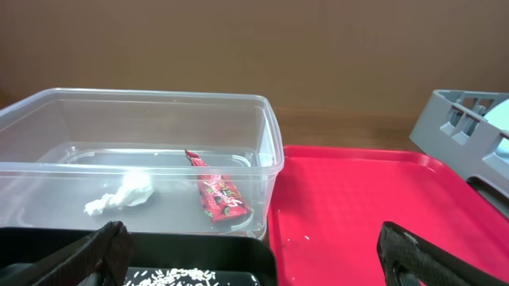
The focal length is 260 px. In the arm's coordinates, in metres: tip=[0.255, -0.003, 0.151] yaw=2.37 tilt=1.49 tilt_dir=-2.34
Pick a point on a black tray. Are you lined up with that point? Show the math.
Black tray: pixel (235, 257)
Where the gripper would land if lowered vertically: below the picture
Error right in the picture ≈ -0.007 m
Error up in the picture ≈ 0.095 m
Picture right, in the arm's axes = (cos(yaw), sin(yaw)) = (cos(2.37), sin(2.37)) = (-0.717, 0.697)
Picture up, in the arm's axes = (-sin(yaw), cos(yaw)) = (-0.697, -0.717)
Move = error right × picture right + error up × picture up = -0.007 × (-0.717, 0.697) + 0.095 × (-0.697, -0.717) = (-0.061, -0.073) m
Goal = tip + move = (0.255, -0.003) + (-0.061, -0.073) = (0.194, -0.076) m
Length of the move = √((-0.061)² + (-0.073)²) = 0.095 m
Lined up (within 0.02 m)? 0.095 ≥ 0.02, so no
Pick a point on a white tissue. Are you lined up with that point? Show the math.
White tissue: pixel (135, 191)
Where the gripper would land if lowered vertically: below the picture
Error right in the picture ≈ -0.133 m
Error up in the picture ≈ 0.169 m
Picture right, in the arm's axes = (cos(yaw), sin(yaw)) = (cos(2.37), sin(2.37)) = (-0.717, 0.697)
Picture up, in the arm's axes = (-sin(yaw), cos(yaw)) = (-0.697, -0.717)
Move = error right × picture right + error up × picture up = -0.133 × (-0.717, 0.697) + 0.169 × (-0.697, -0.717) = (-0.022, -0.214) m
Goal = tip + move = (0.255, -0.003) + (-0.022, -0.214) = (0.233, -0.217) m
Length of the move = √((-0.022)² + (-0.214)²) = 0.215 m
Lined up (within 0.02 m)? 0.215 ≥ 0.02, so no
